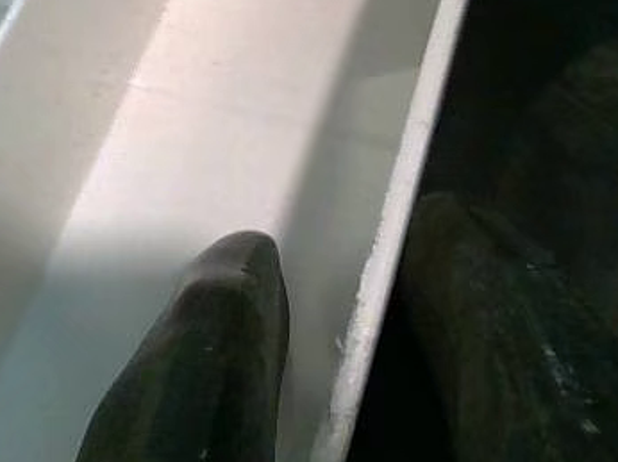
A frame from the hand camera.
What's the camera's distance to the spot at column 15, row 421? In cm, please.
11.5
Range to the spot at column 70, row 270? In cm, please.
12.8
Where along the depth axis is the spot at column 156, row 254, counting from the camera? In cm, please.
12.7
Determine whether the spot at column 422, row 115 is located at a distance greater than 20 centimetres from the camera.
No
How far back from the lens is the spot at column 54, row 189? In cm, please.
13.0
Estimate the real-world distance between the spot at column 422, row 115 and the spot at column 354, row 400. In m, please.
0.034
